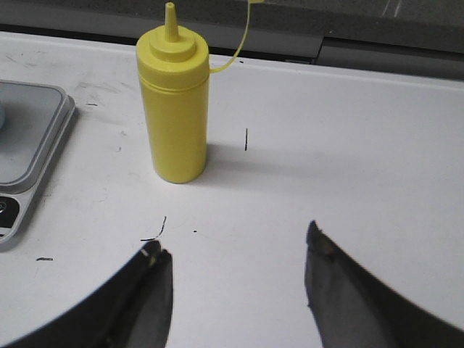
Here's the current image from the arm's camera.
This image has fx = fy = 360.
Prompt: Horizontally speaking, is the scale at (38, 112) right of the tool tip? (yes/no)
Response: No

Prompt: Side offset from my fingertips to the bottle at (172, 54) (meters)?
Response: 0.050m to the left

